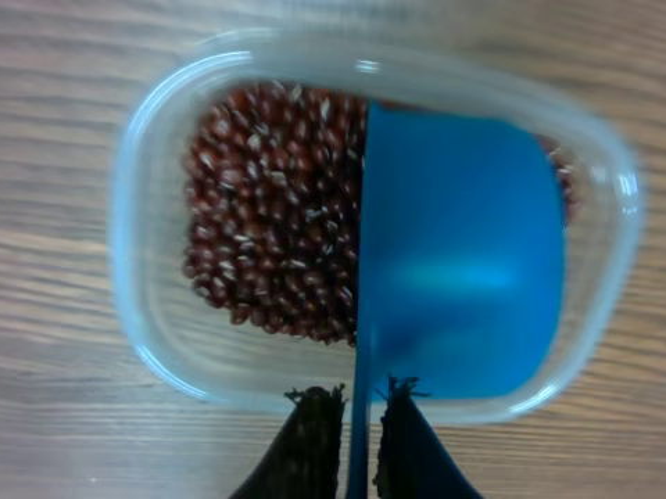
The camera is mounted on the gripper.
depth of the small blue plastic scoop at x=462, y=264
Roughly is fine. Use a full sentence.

From where the picture was taken, the small blue plastic scoop at x=462, y=264 is about 14 centimeters away.

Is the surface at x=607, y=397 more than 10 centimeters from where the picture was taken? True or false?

True

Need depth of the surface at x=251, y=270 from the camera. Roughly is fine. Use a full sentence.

In camera coordinates, the surface at x=251, y=270 has a depth of 16 centimeters.

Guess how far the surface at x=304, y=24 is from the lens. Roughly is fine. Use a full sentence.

From where the picture was taken, the surface at x=304, y=24 is about 18 centimeters away.

